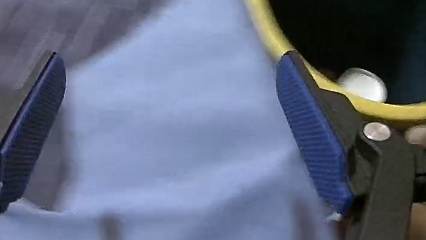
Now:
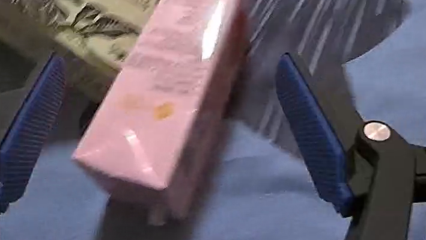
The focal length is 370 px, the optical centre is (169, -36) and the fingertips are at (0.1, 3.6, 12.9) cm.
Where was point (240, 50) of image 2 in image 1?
out of view
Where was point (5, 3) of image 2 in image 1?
out of view
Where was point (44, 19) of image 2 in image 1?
out of view
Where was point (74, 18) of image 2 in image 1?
out of view
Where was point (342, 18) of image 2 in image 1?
[83, 15]
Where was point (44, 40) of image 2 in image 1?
out of view
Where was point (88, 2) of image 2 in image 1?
out of view
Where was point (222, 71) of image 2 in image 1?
out of view
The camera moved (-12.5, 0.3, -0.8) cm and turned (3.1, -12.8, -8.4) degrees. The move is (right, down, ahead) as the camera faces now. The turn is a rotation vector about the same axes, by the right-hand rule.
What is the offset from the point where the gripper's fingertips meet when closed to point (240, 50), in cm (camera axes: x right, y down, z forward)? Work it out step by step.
Match in image 1: out of view, so can't triangulate
Depth ≈ 19.7 cm
Right of the camera ≈ 3.9 cm
Down from the camera ≈ 4.7 cm
From the fingertips = (right, down, depth) - fingertips = (3.9, 4.7, 19.7) - (0.1, 3.6, 12.9) = (3.8, 1.1, 6.8) cm
Between the fingers? no
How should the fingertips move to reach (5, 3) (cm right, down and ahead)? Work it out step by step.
Match in image 1: out of view, so can't triangulate
Depth ≈ 17.0 cm
Right of the camera ≈ -8.1 cm
Down from the camera ≈ 2.0 cm
From the fingertips = (right, down, depth) - fingertips = (-8.1, 2.0, 17.0) - (0.1, 3.6, 12.9) = (-8.2, -1.6, 4.1) cm
Between the fingers? no
